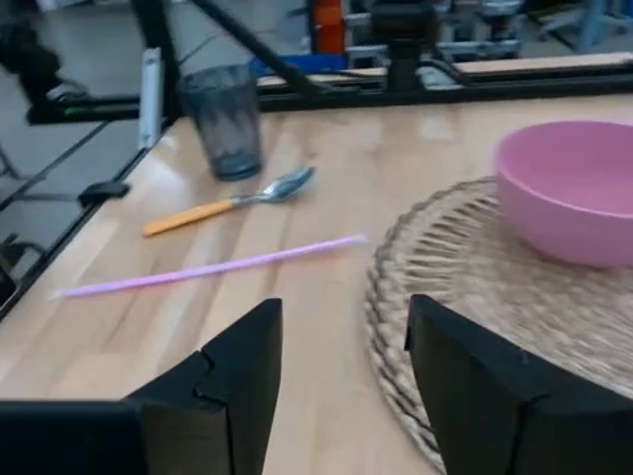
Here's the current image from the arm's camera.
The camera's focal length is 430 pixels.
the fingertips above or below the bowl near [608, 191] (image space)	below
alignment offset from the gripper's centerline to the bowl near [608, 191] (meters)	0.258 to the right; 0.035 down
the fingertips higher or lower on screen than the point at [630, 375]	higher
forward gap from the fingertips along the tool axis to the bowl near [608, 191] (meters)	0.266
